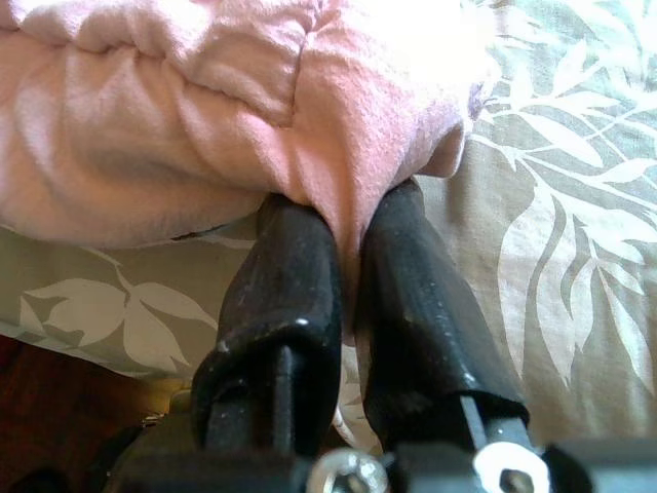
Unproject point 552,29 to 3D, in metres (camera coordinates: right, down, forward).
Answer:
(0.122, -0.114, 0.217)

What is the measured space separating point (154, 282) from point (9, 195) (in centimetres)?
7.6

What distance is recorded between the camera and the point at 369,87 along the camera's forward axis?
0.066 meters

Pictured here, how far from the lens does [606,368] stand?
18.0cm

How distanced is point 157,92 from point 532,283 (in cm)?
16.7

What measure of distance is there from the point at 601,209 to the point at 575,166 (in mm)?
23

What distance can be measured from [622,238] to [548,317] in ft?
0.177

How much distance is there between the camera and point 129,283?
0.582ft

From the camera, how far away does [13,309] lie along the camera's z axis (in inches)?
7.64

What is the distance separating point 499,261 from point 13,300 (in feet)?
0.735

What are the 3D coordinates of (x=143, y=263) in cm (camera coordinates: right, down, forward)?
(-7.8, 1.0, 17.5)

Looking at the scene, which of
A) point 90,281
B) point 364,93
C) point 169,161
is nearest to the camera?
point 364,93

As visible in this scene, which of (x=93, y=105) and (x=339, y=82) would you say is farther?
(x=93, y=105)

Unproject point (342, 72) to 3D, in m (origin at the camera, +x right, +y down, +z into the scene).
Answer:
(0.003, -0.028, 0.067)

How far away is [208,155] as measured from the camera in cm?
7.8

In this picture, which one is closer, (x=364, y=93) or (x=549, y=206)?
(x=364, y=93)

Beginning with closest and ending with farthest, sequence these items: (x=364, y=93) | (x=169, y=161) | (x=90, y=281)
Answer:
1. (x=364, y=93)
2. (x=169, y=161)
3. (x=90, y=281)

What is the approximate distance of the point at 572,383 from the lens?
0.589ft

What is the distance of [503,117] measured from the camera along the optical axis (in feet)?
0.653

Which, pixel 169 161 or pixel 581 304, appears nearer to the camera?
pixel 169 161

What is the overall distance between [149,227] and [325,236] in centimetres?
6.3

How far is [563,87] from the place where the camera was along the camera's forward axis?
20.7 cm

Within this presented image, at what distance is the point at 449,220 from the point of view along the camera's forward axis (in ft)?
0.603
